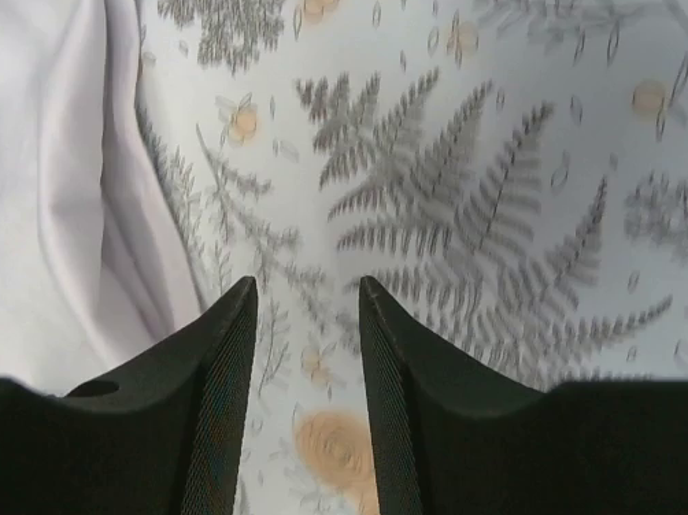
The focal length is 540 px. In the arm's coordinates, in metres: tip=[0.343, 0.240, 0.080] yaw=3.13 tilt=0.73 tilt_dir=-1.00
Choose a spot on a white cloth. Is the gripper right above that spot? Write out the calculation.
White cloth: pixel (2, 170)
Going straight down, the gripper lands at: (381, 227)
Offset right in the picture ≈ -0.161 m
Offset up in the picture ≈ 0.015 m
Picture right, in the arm's axes = (cos(yaw), sin(yaw)) = (cos(3.13), sin(3.13)) = (-1.000, 0.012)
Picture up, in the arm's axes = (-sin(yaw), cos(yaw)) = (-0.012, -1.000)
Move = offset right × picture right + offset up × picture up = -0.161 × (-1.000, 0.012) + 0.015 × (-0.012, -1.000) = (0.161, -0.017) m
Target = tip + move = (0.343, 0.240) + (0.161, -0.017) = (0.504, 0.223) m
Distance to move = √(0.161² + (-0.017)²) = 0.162 m
Lined up (within 0.02 m)? 0.162 ≥ 0.02, so no
